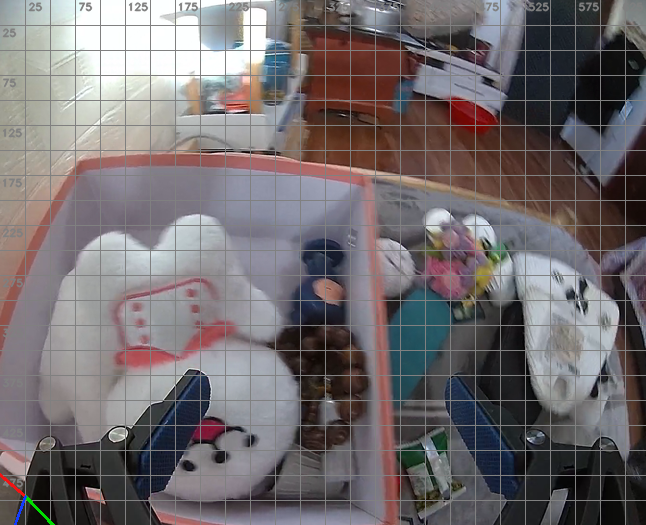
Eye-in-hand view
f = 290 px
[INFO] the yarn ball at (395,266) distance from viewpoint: 32.4cm
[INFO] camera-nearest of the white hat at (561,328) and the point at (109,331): the point at (109,331)
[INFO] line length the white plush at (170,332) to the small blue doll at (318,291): 16.4cm
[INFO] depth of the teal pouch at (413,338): 29.3cm
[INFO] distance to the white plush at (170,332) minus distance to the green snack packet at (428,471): -6.5cm
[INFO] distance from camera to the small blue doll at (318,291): 29.7cm
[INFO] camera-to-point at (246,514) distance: 13.7cm
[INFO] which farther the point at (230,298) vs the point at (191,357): the point at (230,298)
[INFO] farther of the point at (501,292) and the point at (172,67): the point at (172,67)
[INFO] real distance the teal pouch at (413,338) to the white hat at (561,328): 20.9cm
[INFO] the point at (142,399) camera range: 13.7cm
